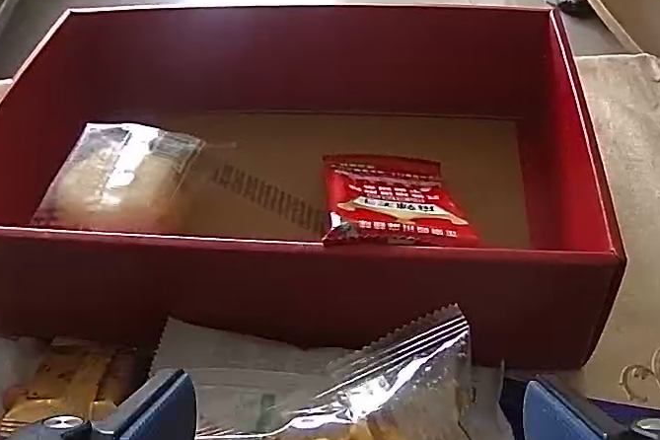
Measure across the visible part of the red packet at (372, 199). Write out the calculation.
Actual span ≈ 5.5 cm
Edge pixels: (327, 199), (455, 201)
Apparent span = √((455 − 327)² + (201 − 199)²) = 128 px
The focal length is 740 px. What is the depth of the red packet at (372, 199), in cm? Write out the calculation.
Distance = focal length × actual span / apparent span = 740 × 5.5 / 128 = 31.8 cm
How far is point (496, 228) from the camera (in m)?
0.35
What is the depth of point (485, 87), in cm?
40.3
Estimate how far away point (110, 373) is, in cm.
26.6
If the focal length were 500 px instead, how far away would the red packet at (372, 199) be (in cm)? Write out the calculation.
Distance = focal length × actual span / apparent span = 500 × 5.5 / 128 = 21.5 cm
